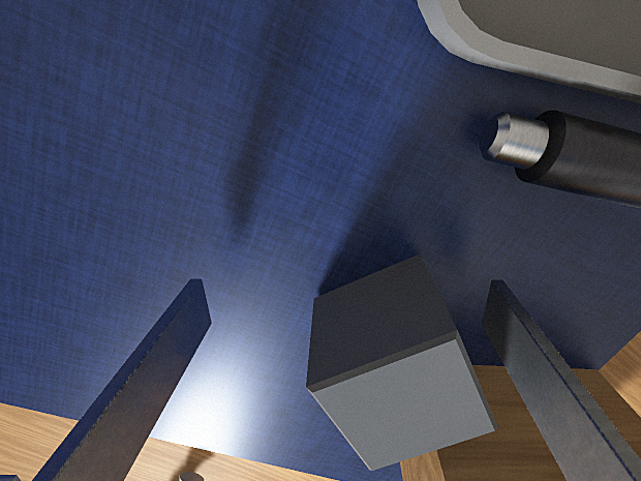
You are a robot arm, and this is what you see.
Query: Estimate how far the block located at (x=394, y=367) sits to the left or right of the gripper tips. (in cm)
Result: right 1.1
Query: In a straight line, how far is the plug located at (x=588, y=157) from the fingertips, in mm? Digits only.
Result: 72
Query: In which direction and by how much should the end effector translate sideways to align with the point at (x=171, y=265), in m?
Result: left 0.057
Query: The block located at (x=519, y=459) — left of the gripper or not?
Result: no
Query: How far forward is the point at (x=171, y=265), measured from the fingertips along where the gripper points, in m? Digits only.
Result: 0.012
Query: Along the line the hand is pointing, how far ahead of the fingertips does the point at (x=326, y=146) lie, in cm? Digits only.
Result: 1.4
